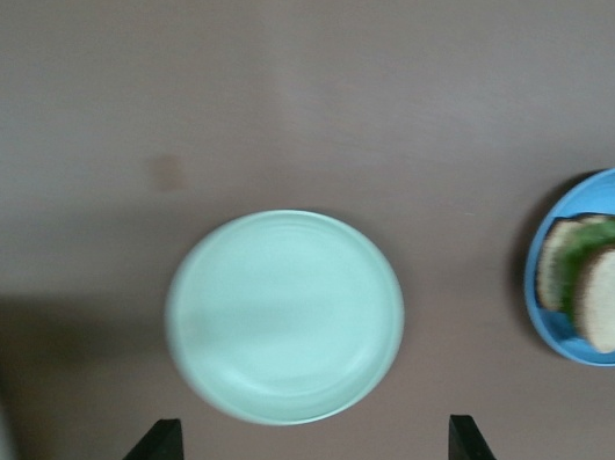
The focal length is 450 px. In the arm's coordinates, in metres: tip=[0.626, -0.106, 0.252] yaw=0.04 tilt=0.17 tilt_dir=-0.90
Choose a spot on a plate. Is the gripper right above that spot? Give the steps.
Plate: at (286, 305)
Spot straight below the gripper: (307, 266)
Gap right in the picture ≈ -0.021 m
Gap up in the picture ≈ -0.035 m
Picture right, in the arm's axes = (cos(yaw), sin(yaw)) = (cos(0.04), sin(0.04)) = (0.999, 0.040)
Picture up, in the arm's axes = (-sin(yaw), cos(yaw)) = (-0.040, 0.999)
Move = gap right × picture right + gap up × picture up = -0.021 × (0.999, 0.040) + (-0.035) × (-0.040, 0.999) = (-0.020, -0.036) m
Goal = tip + move = (0.626, -0.106) + (-0.020, -0.036) = (0.606, -0.142) m
Length of the move = √((-0.020)² + (-0.036)²) = 0.041 m
Lined up (within 0.02 m)? 0.041 ≥ 0.02, so no
